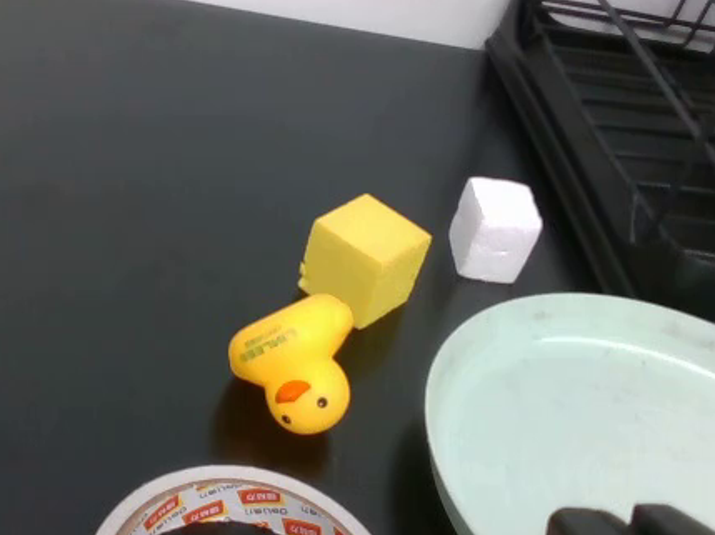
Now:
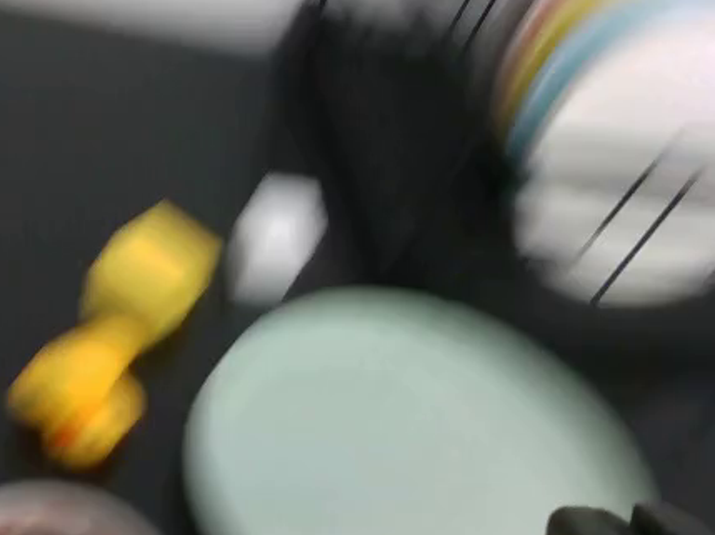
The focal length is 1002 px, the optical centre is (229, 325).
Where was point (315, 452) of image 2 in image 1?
[564, 440]
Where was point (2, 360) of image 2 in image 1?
[209, 333]
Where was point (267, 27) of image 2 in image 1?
[461, 49]
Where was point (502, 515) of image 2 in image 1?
out of view
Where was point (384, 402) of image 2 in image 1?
[637, 394]
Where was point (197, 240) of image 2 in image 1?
[405, 235]
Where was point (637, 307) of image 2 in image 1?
out of view
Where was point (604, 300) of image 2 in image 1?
out of view
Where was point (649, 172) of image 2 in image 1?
out of view
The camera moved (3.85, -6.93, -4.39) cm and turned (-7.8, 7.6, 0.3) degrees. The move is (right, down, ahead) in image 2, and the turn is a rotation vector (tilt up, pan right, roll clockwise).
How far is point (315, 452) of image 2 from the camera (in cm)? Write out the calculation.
In image 1: (564, 440)
Lens distortion: small
With the camera's turn undone = (564, 440) rotated by (7.8, -7.6, -0.3) degrees = (420, 300)
Parallax in y = 300 − 452 = -152 px
Pixels from centre = 300 − 325 = -25 px
Depth = (focal length × move down − pixels from centre × move ahead) ÷ parallax = (1002 × (-6.93) − (-25) × (-4.39)) ÷ (-152) = (-6943.86 − 109.75) ÷ (-152) = -7053.61 ÷ (-152) = 46.4 cm
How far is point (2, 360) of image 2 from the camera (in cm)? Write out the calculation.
In image 1: (209, 333)
Lens distortion: small
With the camera's turn undone = (209, 333) rotated by (7.8, -7.6, -0.3) degrees = (74, 195)
Parallax in y = 195 − 360 = -165 px
Pixels from centre = 195 − 325 = -130 px
Depth = (focal length × move down − pixels from centre × move ahead) ÷ parallax = (1002 × (-6.93) − (-130) × (-4.39)) ÷ (-165) = (-6943.86 − 570.7) ÷ (-165) = -7514.56 ÷ (-165) = 45.5 cm
